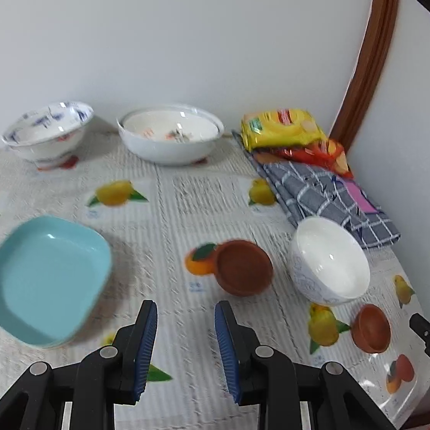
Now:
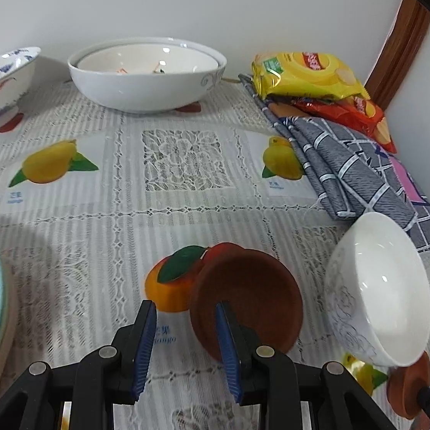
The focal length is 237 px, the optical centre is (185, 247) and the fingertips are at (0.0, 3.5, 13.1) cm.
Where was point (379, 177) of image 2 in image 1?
[325, 197]
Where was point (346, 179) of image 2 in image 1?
[302, 201]
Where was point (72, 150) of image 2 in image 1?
[129, 187]
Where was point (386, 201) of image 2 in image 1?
[327, 211]
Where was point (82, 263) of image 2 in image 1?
[147, 252]
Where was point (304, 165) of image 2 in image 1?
[276, 195]
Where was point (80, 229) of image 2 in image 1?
[143, 234]
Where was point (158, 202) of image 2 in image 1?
[187, 220]
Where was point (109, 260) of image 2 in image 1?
[163, 250]
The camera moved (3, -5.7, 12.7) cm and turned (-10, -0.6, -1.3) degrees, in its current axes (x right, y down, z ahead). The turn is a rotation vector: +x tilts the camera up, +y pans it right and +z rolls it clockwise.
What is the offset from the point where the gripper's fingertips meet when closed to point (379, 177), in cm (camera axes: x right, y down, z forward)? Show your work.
Match in image 1: (325, 197)
Lens distortion: too large to triangulate
Depth ≈ 16.2 cm
Right of the camera ≈ 18.5 cm
Down from the camera ≈ -6.7 cm
Offset = (right, down, depth) - fingertips = (18.5, -6.7, 16.2) - (0.0, 3.5, 13.1) = (18.5, -10.2, 3.1) cm
Between the fingers? no
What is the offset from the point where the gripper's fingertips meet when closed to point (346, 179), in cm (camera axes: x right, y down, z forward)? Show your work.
Match in image 1: (302, 201)
Lens distortion: too large to triangulate
Depth ≈ 18.3 cm
Right of the camera ≈ 15.6 cm
Down from the camera ≈ -6.6 cm
Offset = (right, down, depth) - fingertips = (15.6, -6.6, 18.3) - (0.0, 3.5, 13.1) = (15.6, -10.1, 5.2) cm
Between the fingers? no
